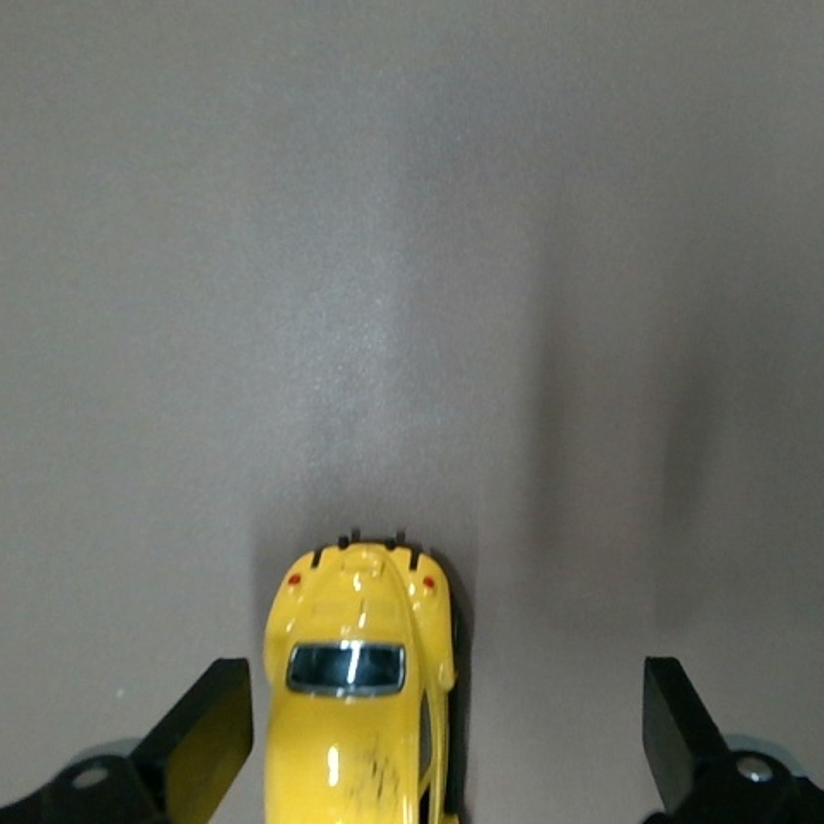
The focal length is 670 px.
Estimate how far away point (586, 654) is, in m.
0.177
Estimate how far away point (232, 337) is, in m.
0.170
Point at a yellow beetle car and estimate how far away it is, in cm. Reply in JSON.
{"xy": [361, 685], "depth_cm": 14.3}
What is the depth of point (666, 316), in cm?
16.7
